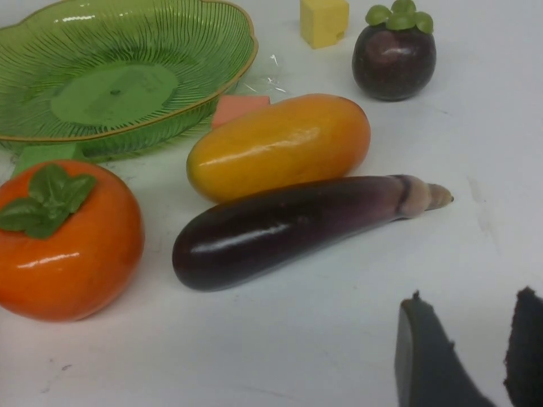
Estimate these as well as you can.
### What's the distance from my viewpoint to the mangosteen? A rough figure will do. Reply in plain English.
The mangosteen appears at a camera distance of 37 centimeters.

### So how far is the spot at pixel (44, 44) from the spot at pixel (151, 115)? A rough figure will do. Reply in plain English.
As the crow flies, the spot at pixel (44, 44) to the spot at pixel (151, 115) is 14 centimeters.

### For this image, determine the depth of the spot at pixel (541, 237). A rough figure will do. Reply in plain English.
The distance from the camera to the spot at pixel (541, 237) is 29 centimeters.

